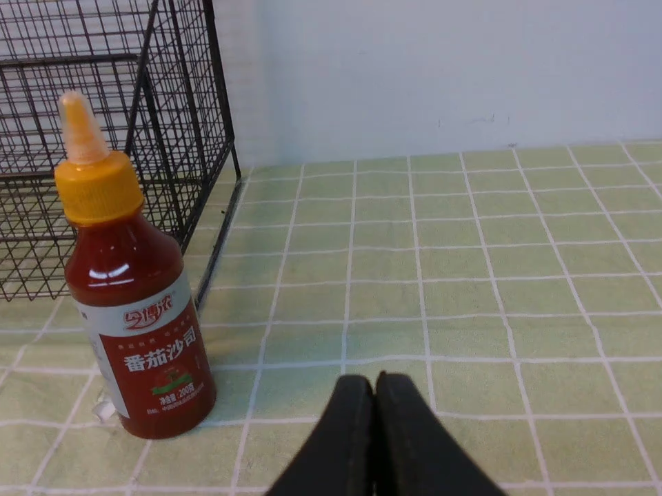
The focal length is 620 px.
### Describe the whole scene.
A dark red bottle with an orange cap and a label with Chinese writing stands on the left of a pale tiled surface. Behind it is a black wire mesh rack or basket, and a plain pale wall or panel runs along the back. The dark tips of a gripper show at the bottom edge.

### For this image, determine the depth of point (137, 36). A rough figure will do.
51 cm

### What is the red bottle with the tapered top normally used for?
Holding and squeezing out sauce

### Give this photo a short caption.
Sauce bottle on a tiled surface

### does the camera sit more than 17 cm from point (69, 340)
Yes

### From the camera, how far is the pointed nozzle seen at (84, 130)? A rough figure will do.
25 cm

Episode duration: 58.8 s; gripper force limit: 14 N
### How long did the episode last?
The episode lasted 58.8 s.

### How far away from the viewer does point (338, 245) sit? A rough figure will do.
46 cm

